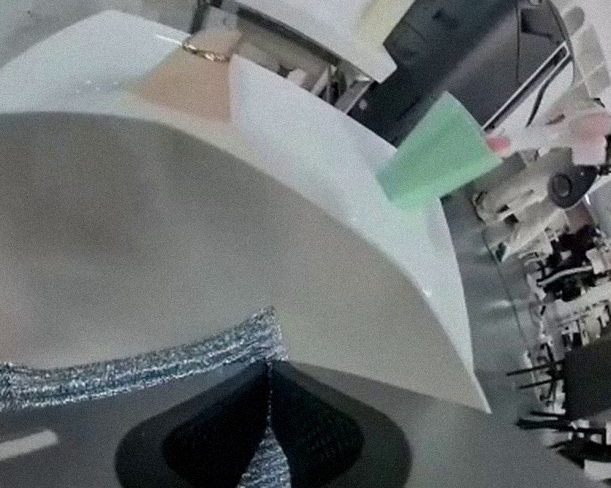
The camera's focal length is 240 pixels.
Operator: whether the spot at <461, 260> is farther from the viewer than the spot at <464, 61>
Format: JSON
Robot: {"result": true}
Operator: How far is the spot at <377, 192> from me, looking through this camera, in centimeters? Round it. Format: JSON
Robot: {"result_cm": 22}
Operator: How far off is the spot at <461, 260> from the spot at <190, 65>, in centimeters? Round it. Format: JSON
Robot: {"result_cm": 181}
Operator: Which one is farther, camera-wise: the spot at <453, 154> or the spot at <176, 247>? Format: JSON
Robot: {"result": "spot at <453, 154>"}
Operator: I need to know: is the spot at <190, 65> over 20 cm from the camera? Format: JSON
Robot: {"result": false}
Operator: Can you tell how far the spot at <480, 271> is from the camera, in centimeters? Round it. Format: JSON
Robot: {"result_cm": 164}
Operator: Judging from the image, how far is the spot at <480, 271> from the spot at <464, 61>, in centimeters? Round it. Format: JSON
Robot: {"result_cm": 150}
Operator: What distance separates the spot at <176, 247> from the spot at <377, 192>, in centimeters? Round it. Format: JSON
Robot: {"result_cm": 18}
